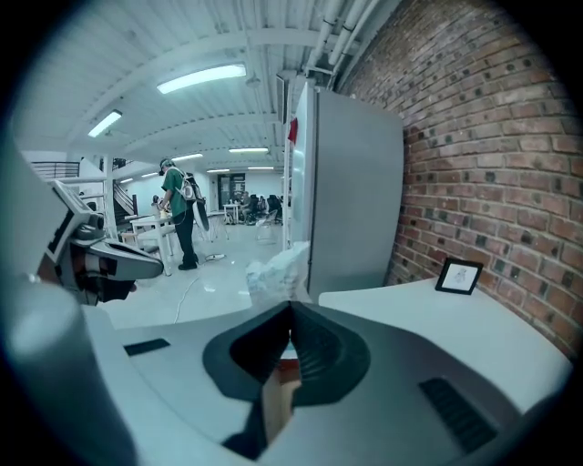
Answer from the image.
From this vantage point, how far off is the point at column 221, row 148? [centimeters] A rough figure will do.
Depth: 316 cm.
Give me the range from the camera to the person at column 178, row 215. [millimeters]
I'd say 1392 mm.
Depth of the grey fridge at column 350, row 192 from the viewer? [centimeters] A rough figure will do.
Close to 57 cm.
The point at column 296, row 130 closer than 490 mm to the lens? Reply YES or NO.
NO
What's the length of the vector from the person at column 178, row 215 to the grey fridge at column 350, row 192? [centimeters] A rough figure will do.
I'd say 188 cm.
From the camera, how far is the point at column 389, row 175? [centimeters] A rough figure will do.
57 cm from the camera.
